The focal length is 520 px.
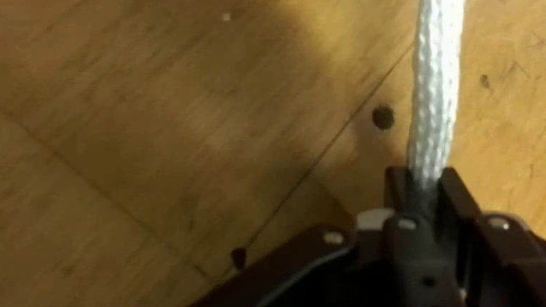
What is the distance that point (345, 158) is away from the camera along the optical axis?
0.18 meters

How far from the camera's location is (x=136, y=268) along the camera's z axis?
0.16 m

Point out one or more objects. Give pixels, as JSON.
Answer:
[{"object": "rope", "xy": [440, 42]}]

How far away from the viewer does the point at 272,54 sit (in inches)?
6.84

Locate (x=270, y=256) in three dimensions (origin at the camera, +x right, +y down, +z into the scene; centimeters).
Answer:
(0.0, 2.2, 11.5)

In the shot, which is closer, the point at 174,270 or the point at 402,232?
the point at 402,232

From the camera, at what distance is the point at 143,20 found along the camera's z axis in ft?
0.53

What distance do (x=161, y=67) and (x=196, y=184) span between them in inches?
1.47

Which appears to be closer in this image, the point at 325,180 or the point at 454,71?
the point at 454,71

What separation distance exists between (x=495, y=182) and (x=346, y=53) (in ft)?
0.25

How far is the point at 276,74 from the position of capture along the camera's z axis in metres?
0.17

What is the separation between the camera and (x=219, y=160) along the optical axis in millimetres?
166

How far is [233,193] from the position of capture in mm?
166

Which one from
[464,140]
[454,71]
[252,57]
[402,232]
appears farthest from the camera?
[464,140]

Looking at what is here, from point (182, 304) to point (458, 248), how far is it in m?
0.08

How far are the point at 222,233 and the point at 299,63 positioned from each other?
0.202 feet

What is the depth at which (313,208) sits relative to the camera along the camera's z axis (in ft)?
0.57

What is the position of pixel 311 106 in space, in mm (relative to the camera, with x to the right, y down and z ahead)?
(13, -16, 176)
